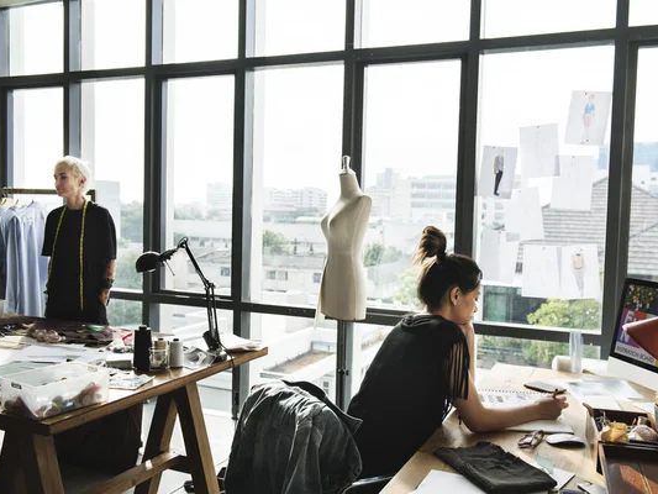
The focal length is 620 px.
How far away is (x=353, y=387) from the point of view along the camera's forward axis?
12.5 feet

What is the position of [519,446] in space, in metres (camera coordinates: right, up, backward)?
(0.53, -0.56, -1.74)

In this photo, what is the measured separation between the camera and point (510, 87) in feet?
11.0

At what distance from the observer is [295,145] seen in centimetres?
395

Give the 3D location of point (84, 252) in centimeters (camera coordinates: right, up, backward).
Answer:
(-146, -3, -373)

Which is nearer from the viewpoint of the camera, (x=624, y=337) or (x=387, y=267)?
(x=624, y=337)

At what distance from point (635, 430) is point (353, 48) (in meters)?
2.74

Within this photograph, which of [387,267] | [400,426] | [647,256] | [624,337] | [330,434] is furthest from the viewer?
[387,267]

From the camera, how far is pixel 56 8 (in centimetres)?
464

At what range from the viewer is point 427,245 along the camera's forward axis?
7.39 ft

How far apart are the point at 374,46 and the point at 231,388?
2365mm

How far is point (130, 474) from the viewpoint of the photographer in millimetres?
2483

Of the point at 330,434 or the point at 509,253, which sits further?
the point at 509,253

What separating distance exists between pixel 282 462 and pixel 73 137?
3758mm

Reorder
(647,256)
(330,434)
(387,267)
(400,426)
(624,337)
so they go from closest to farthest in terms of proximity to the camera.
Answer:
(330,434)
(400,426)
(624,337)
(647,256)
(387,267)

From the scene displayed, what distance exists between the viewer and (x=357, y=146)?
3.68m

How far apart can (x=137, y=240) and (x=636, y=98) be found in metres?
3.27

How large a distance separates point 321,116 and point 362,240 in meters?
1.04

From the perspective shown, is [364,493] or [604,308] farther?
[604,308]

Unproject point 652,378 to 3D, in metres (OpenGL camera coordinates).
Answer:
(1.12, -0.46, -2.14)

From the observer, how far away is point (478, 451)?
1.64m

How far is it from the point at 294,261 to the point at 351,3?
1.59m

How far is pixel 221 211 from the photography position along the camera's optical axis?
4175 mm
